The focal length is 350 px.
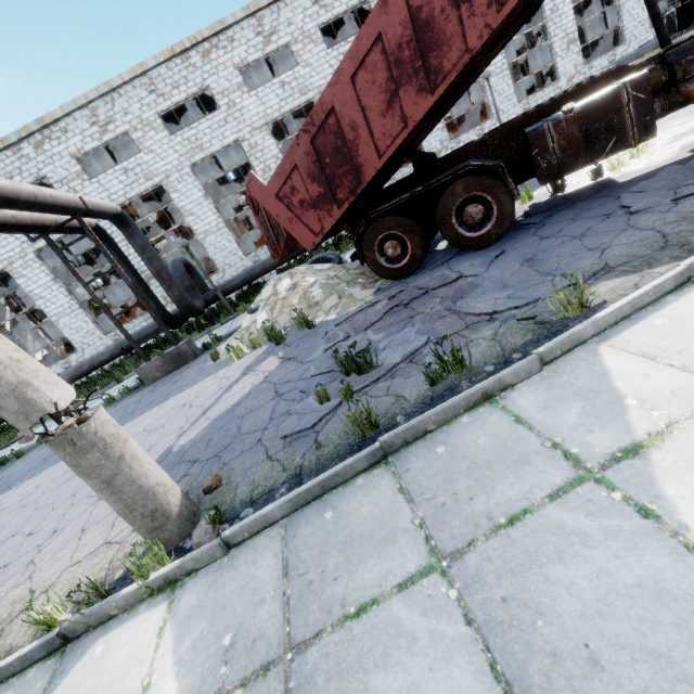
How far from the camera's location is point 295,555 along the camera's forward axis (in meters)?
2.49

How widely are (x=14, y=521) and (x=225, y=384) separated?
410cm

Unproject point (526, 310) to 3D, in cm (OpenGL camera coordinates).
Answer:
(198, 40, -383)

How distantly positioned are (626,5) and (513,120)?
24719 millimetres

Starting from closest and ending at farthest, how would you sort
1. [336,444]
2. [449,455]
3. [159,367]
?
1. [449,455]
2. [336,444]
3. [159,367]

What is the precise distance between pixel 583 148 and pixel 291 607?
249 inches

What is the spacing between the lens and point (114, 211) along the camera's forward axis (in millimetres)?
11031

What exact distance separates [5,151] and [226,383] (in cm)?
1915

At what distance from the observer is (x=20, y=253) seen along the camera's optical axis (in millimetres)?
17484

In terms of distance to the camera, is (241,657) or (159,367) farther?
(159,367)

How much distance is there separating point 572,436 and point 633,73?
19.0ft

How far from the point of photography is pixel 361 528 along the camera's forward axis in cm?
242

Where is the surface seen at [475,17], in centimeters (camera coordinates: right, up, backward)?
(169, 432, -456)

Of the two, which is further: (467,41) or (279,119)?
(279,119)

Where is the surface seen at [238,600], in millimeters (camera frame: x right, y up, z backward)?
(-755, -1754, -2404)

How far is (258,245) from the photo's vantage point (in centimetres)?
2233

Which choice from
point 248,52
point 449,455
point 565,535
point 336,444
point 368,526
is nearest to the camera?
point 565,535

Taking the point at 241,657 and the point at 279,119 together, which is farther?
the point at 279,119

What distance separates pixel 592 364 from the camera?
2.69m

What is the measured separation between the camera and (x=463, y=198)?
590 centimetres

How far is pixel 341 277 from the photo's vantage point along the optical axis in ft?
28.0

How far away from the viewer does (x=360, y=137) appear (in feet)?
18.9

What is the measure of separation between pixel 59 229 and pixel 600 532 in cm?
1284
